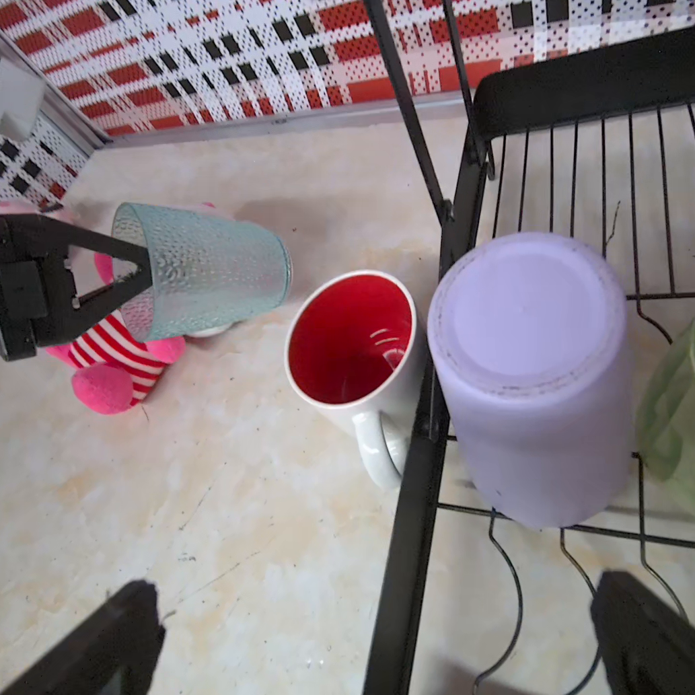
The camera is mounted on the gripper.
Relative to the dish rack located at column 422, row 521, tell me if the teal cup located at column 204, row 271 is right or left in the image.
left
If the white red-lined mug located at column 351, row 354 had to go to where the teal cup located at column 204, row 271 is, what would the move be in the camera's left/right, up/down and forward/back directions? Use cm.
left by 10.3 cm, up by 5.4 cm, forward by 0.6 cm
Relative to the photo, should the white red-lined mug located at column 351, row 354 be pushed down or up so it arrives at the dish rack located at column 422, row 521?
down
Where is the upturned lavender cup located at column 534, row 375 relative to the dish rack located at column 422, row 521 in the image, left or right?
right
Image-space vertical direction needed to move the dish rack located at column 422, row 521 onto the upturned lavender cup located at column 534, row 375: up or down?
up
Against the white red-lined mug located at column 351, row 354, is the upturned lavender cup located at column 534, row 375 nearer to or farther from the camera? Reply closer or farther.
closer
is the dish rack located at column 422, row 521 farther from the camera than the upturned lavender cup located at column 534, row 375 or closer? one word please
farther
